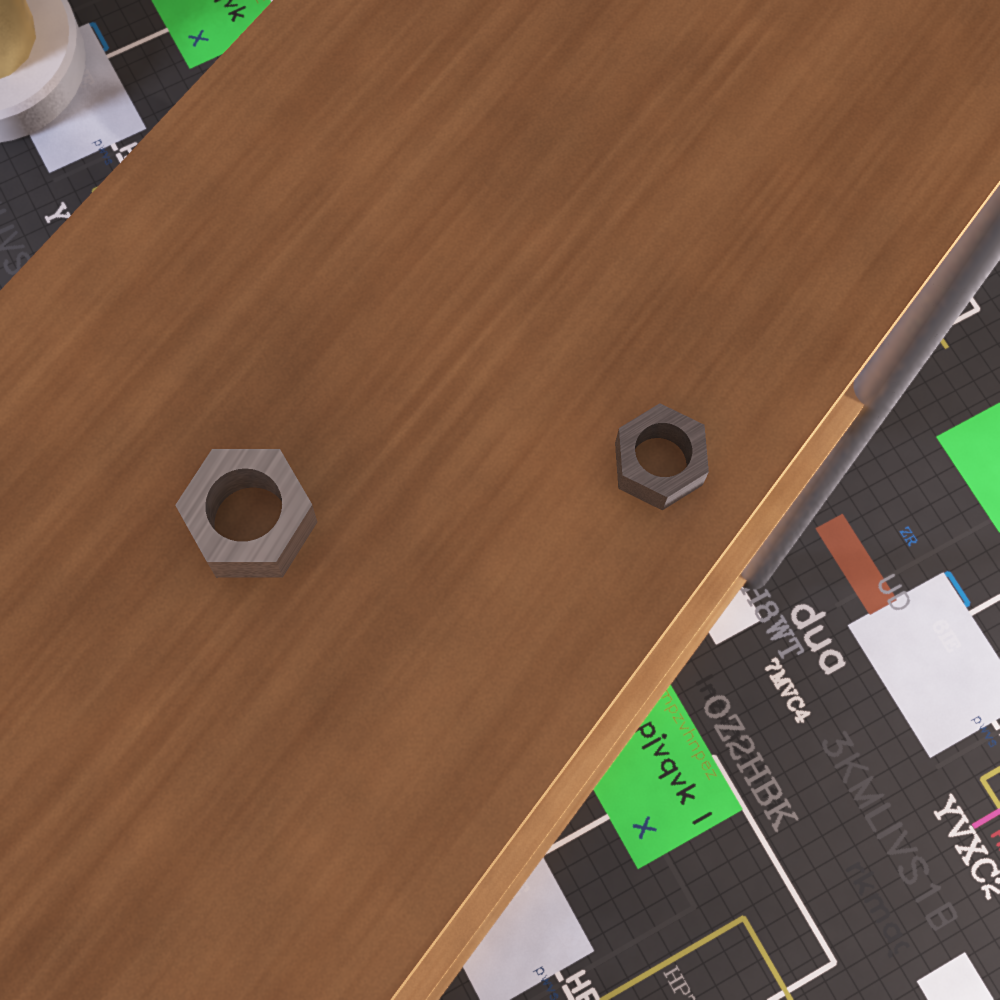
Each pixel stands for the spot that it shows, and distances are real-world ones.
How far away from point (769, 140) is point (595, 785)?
617 millimetres

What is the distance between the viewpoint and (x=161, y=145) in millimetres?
391

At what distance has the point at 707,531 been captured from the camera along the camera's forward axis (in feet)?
1.198

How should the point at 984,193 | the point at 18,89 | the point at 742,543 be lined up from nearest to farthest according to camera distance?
the point at 984,193 < the point at 742,543 < the point at 18,89

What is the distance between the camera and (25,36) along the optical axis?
3.467ft

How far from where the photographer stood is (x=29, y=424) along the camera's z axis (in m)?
0.369

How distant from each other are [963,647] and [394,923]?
2.398 feet

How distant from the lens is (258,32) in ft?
1.316

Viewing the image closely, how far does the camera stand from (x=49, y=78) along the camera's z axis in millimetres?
1065

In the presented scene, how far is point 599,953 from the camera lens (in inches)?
37.06

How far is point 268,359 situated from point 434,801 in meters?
0.109

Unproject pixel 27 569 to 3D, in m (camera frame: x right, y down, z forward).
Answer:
(-0.105, 0.015, 0.359)

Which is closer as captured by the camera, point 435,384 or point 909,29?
point 435,384

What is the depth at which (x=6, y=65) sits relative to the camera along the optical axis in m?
1.055

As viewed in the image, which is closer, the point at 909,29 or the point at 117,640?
the point at 117,640

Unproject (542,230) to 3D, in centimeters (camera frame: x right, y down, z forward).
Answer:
(1.0, -6.4, 38.7)

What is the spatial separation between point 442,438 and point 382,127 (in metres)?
0.082
